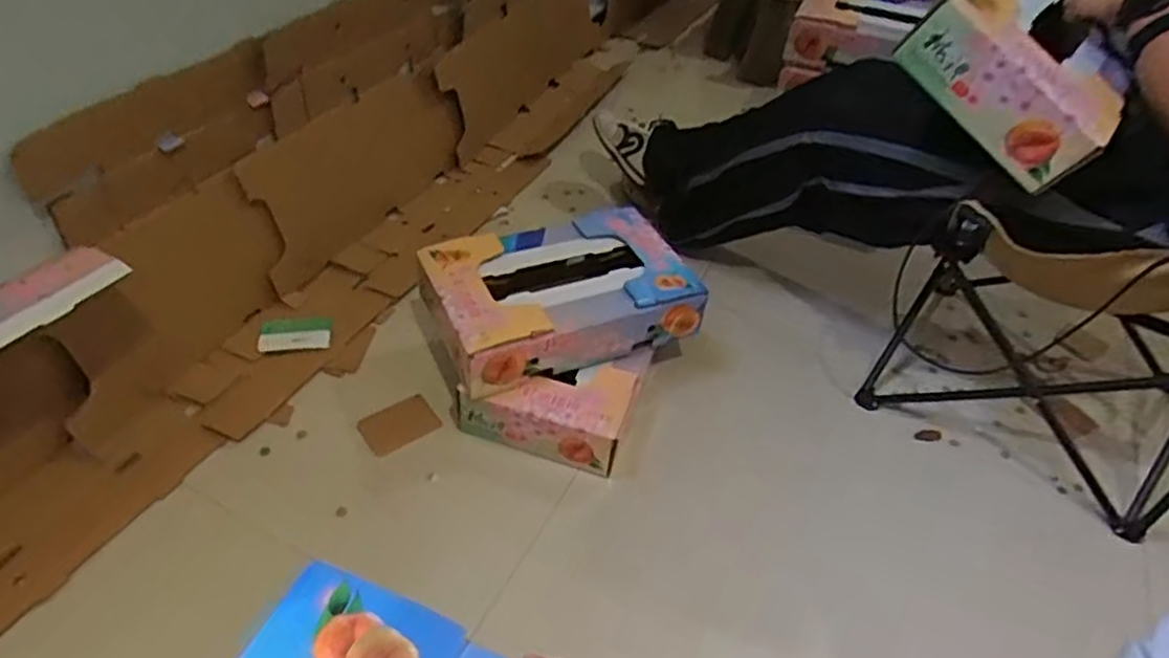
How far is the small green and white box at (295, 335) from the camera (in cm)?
125.9
